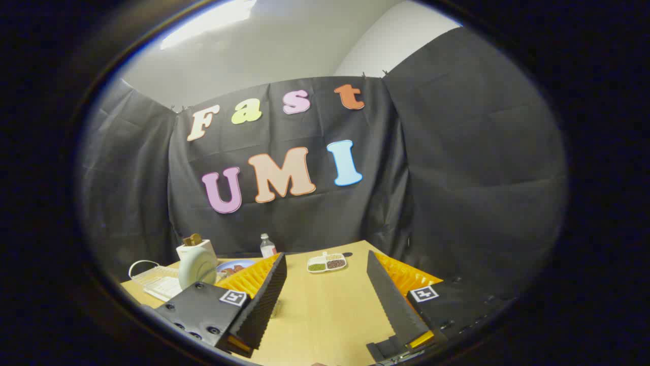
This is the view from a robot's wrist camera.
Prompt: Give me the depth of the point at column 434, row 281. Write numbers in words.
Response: Eight centimetres.

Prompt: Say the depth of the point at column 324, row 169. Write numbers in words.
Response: Ninety-nine centimetres.

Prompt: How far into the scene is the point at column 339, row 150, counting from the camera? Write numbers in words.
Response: One hundred centimetres.

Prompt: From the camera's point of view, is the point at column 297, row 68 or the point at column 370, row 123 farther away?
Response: The point at column 297, row 68.

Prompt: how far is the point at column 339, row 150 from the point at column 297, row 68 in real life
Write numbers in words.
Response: Two hundred thirty-two centimetres.

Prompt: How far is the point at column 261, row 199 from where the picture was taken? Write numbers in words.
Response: Ninety-four centimetres.

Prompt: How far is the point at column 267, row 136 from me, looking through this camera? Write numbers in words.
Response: Ninety-nine centimetres.

